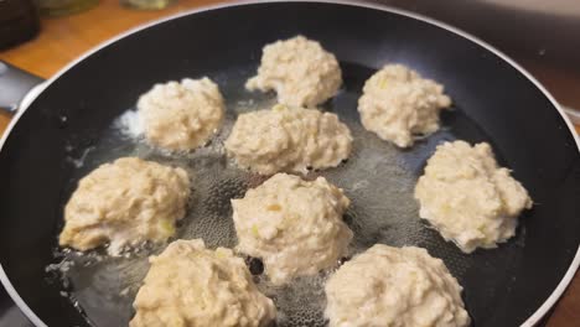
How far into the scene is the raw dough patty at (125, 204), counting from the camera?
A: 0.753 m B: 0.171 m C: 0.359 m D: 0.082 m
Answer:
C
distance from camera to the spot at pixel (425, 31)?
A: 0.433 m B: 0.214 m
Answer:
A
What's the length of the vector from the spot at pixel (164, 221) to the raw dough patty at (125, 204)? Measure in metres.
Answer:
0.019 m
Could you estimate how far the spot at pixel (167, 37) is from the camera?
A: 0.237 m B: 0.445 m
Answer:
B
What is the distance between the camera and the spot at pixel (50, 221)?
A: 0.707 m B: 1.347 m C: 2.568 m D: 0.371 m
Answer:
D
Can you estimate how far the spot at pixel (50, 221) is from the spot at pixel (167, 37)?
A: 0.079 m B: 0.131 m C: 0.216 m
Answer:
B
Checking: how far is the spot at pixel (164, 221) from my camera right now?
A: 0.238 m B: 0.560 m C: 0.155 m D: 0.365 m
Answer:
D
